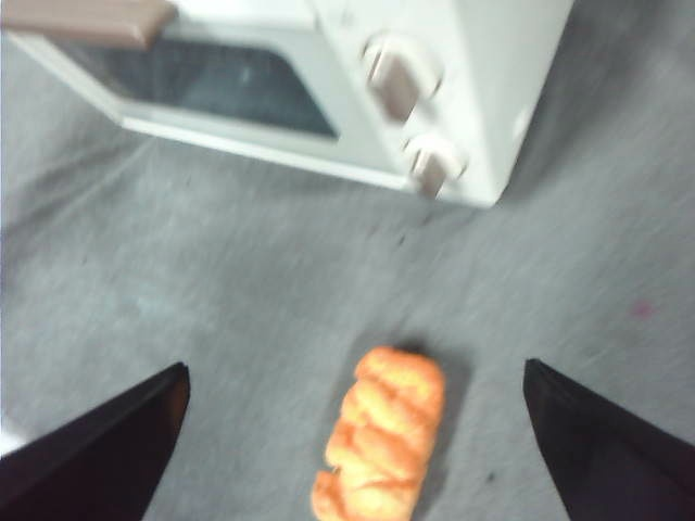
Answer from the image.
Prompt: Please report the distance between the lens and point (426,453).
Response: Approximately 27.7 cm

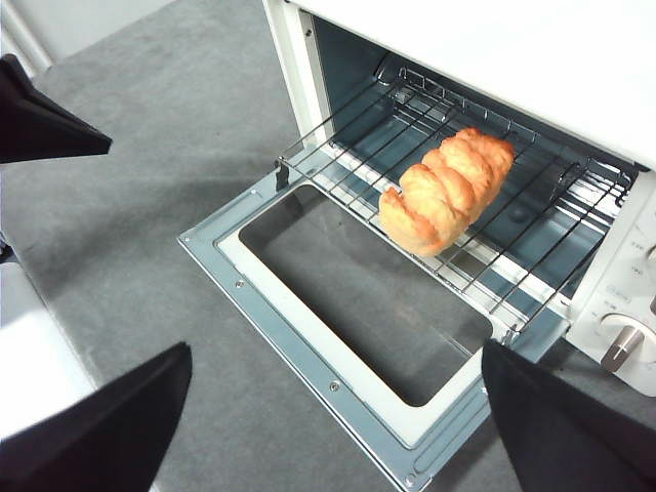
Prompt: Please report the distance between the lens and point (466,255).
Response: Approximately 38.3 cm

